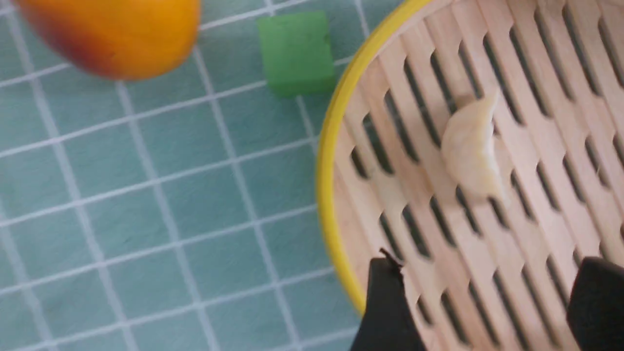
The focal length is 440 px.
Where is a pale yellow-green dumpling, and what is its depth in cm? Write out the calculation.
Location: (469, 156)
Edges: (468, 104), (475, 194)
Size in pixels = √((475 - 468)² + (194 - 104)²) = 90 px
True size ≈ 4.4 cm
Distance from the camera = focal length · true size / size in pixels = 440 · 4.4 / 90 = 21.5 cm
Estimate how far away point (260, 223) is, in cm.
24.9
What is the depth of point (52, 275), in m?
0.252
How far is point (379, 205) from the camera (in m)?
0.219
